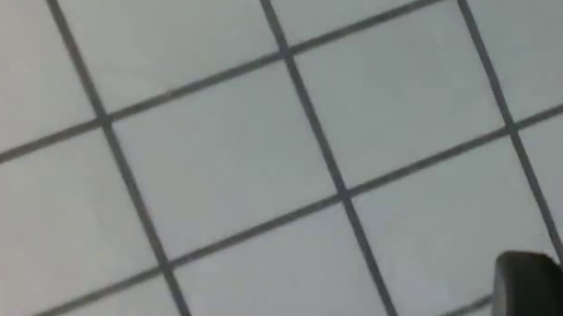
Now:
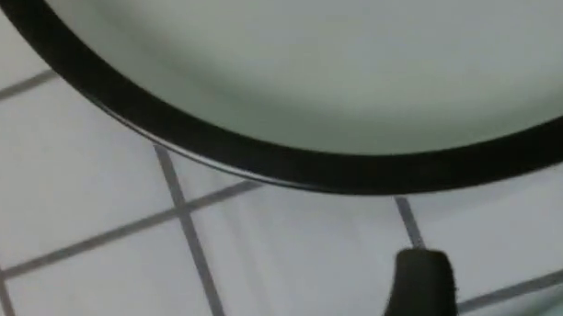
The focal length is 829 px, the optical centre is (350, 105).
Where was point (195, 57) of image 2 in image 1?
out of view
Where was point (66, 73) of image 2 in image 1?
out of view
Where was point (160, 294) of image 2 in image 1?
out of view
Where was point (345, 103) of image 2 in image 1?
out of view
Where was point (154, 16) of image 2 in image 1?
out of view
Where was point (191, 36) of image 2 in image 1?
out of view
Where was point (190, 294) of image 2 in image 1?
out of view
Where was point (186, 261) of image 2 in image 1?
out of view
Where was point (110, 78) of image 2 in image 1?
out of view
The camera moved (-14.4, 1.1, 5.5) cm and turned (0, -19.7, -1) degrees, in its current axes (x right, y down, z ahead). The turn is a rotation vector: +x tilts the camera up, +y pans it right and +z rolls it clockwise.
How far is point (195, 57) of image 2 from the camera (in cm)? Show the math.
In image 1: out of view, so can't triangulate
Depth by eye ≈ 17.0 cm
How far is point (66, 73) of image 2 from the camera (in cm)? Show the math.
In image 1: out of view, so can't triangulate
Depth by eye ≈ 16.1 cm
